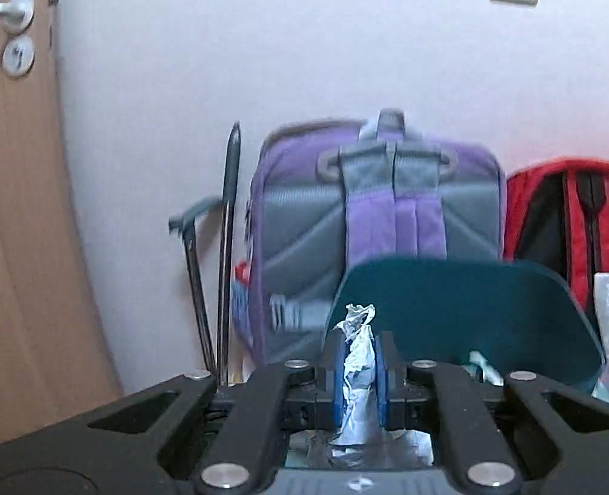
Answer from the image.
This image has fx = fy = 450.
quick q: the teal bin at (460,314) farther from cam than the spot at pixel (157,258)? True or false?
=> false
